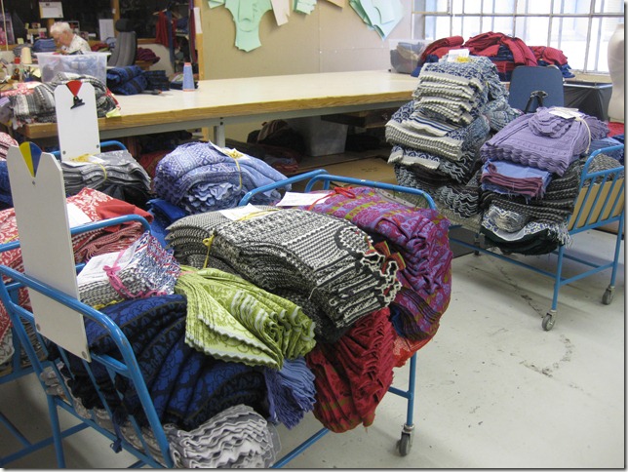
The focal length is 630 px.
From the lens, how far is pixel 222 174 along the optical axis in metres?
2.13

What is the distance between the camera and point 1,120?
2654 millimetres

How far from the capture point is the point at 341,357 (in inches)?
57.7

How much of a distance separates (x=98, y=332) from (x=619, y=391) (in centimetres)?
202

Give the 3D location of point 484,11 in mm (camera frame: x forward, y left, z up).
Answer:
(5695, -1537, 2030)

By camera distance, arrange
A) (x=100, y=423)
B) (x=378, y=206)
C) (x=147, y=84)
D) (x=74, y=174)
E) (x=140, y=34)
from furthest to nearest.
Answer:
(x=140, y=34)
(x=147, y=84)
(x=74, y=174)
(x=378, y=206)
(x=100, y=423)

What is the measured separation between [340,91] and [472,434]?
2283 mm

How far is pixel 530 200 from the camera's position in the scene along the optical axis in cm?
265

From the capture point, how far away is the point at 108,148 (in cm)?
296

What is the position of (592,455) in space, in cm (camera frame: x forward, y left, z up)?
(204, -90, -71)

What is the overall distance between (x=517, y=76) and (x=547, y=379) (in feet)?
6.58

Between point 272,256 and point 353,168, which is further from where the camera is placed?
point 353,168

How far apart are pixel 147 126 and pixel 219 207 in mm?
935

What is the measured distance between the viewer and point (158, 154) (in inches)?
135

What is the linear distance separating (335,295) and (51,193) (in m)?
0.59

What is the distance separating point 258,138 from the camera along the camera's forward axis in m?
4.55

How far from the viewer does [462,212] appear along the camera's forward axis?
2961 mm

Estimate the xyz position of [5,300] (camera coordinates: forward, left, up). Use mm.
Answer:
(1358, 665, -140)

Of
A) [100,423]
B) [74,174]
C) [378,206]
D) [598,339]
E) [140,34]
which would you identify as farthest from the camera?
[140,34]

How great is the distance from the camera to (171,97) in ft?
11.2

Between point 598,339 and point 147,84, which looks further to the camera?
point 147,84

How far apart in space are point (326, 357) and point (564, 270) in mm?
2329

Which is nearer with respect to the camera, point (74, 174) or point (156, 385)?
point (156, 385)
